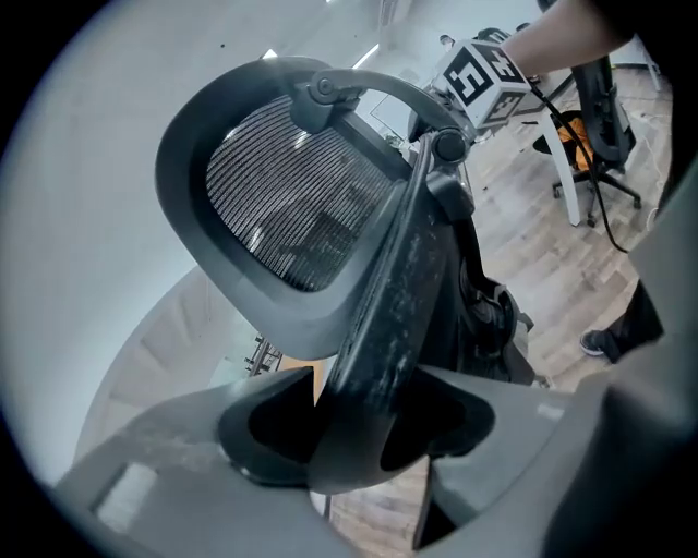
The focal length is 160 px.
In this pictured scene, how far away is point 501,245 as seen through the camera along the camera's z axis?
1028 mm
